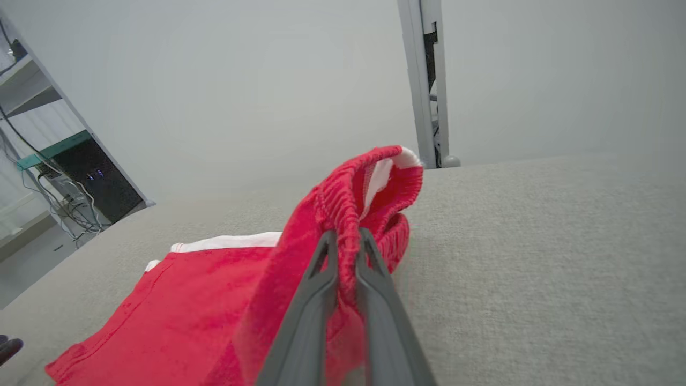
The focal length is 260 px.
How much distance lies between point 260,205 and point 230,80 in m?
0.41

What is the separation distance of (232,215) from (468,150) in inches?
19.72

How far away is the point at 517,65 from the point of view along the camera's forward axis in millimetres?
460

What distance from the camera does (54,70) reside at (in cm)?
71.3

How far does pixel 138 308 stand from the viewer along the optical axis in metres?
0.25

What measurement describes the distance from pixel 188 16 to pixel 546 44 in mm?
691

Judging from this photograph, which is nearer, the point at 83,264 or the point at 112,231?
the point at 83,264

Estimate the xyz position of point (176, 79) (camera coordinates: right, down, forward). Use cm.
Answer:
(-40.6, -33.2, 64.0)

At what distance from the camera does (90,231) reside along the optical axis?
59.10 inches

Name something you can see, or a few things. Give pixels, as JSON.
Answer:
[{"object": "waistband", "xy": [348, 204]}]

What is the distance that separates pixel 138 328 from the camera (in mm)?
224

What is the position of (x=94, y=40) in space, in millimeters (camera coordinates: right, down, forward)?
(-614, -432, 627)

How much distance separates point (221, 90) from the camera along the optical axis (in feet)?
2.06

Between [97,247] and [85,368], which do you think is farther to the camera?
[97,247]

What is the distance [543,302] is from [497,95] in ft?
1.56

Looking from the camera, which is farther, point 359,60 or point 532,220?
point 359,60

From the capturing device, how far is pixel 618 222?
0.19 meters

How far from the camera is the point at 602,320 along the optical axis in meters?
0.14
